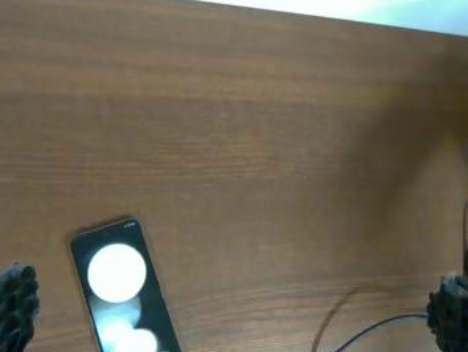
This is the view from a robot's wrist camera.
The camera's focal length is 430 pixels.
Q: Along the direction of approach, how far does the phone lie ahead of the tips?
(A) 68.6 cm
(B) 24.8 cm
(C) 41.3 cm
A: B
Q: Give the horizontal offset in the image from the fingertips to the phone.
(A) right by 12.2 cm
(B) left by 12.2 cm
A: B
